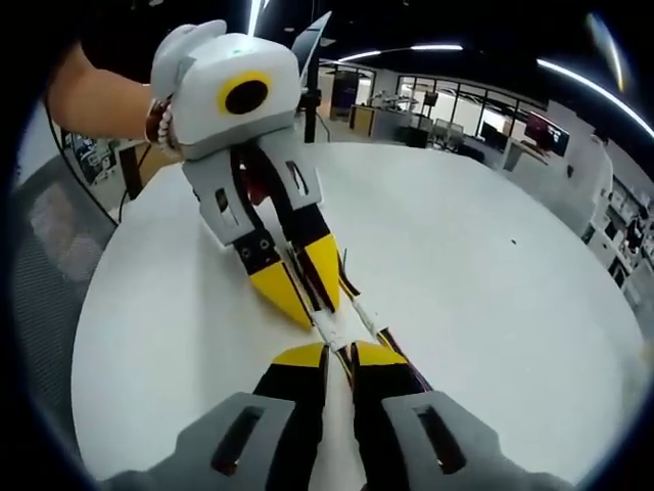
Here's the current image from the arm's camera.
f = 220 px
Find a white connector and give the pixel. (333,328)
